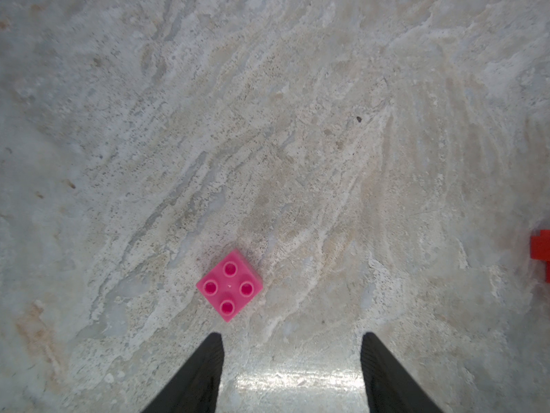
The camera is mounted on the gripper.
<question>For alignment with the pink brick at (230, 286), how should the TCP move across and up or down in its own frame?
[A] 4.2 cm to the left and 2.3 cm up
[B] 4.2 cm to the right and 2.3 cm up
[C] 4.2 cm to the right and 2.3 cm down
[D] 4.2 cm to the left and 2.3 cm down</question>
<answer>[D]</answer>
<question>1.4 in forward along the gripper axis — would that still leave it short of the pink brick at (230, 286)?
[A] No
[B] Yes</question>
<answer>[B]</answer>
